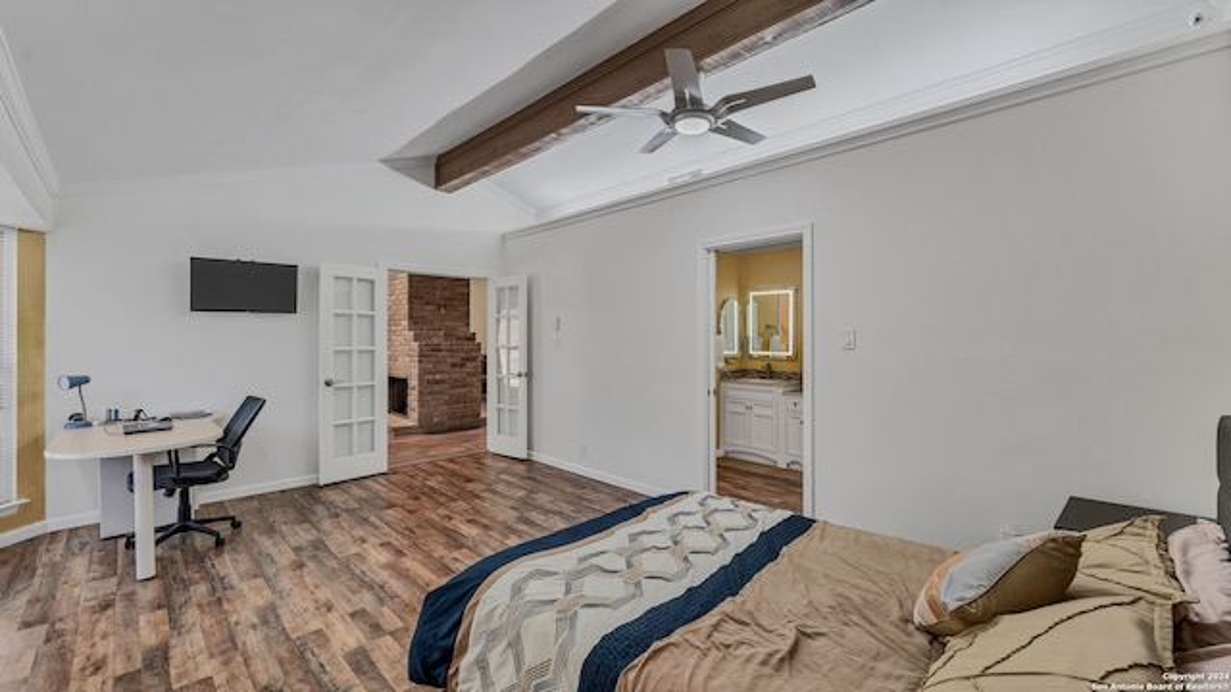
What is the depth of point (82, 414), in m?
3.469
